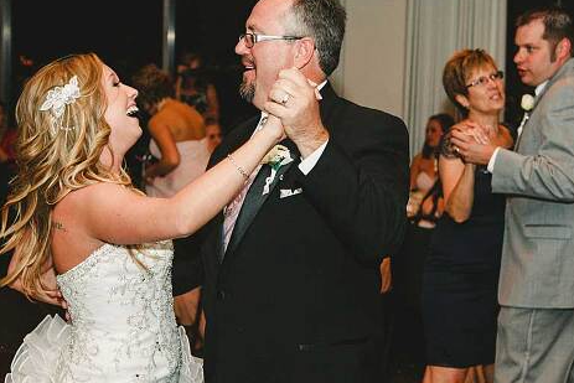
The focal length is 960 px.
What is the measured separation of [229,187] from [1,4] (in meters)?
8.90

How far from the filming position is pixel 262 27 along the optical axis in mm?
2095

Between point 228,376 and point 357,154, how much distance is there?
568 millimetres

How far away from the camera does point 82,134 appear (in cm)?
219

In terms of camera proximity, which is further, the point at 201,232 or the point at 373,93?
the point at 373,93

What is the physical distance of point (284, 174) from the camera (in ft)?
6.84

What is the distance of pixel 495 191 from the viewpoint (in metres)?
3.16

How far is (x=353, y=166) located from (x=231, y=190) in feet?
0.80

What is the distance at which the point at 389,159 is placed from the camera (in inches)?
81.9

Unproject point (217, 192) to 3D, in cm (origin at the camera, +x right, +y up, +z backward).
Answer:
(-13, 0, -185)

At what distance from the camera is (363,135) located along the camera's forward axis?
6.81 ft

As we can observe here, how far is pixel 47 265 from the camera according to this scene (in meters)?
2.50

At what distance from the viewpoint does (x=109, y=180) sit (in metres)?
2.20

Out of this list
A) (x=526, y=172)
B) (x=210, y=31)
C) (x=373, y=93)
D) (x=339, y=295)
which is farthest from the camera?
(x=210, y=31)

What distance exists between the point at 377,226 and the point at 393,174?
0.20 metres

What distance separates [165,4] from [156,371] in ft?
25.0

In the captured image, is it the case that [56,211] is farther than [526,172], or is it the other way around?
[526,172]

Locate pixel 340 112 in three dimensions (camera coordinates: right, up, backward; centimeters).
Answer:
(12, 18, -214)

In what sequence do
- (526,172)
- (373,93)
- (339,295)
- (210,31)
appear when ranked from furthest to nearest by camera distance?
(210,31), (373,93), (526,172), (339,295)

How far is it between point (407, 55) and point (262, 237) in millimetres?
6107

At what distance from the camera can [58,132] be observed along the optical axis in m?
2.20

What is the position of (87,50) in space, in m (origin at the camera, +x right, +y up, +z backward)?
(-2.10, 1.49, -10.13)

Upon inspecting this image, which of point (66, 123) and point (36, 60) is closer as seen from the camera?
point (66, 123)
